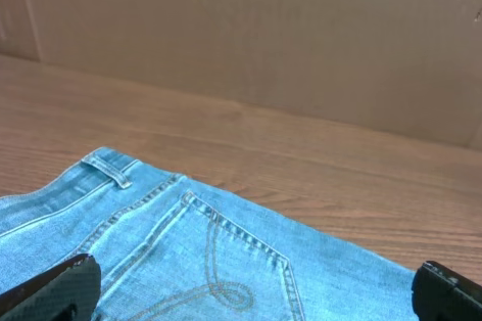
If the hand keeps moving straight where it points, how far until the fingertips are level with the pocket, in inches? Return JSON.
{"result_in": 4.7}
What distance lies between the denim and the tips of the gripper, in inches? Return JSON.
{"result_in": 7.6}
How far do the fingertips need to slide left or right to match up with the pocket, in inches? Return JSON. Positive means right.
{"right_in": -1.8}
